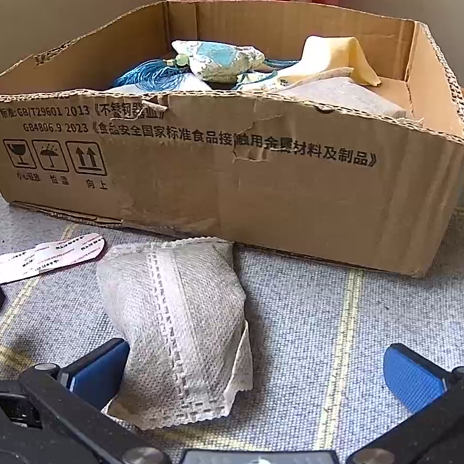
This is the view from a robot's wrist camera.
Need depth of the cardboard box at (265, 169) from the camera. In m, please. 0.151 meters.
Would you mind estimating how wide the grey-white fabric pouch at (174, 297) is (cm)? 4.7 centimeters.
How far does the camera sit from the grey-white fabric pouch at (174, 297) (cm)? 14.8 centimeters.
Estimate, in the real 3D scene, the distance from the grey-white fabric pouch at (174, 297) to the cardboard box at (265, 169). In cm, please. 6.1 centimeters.
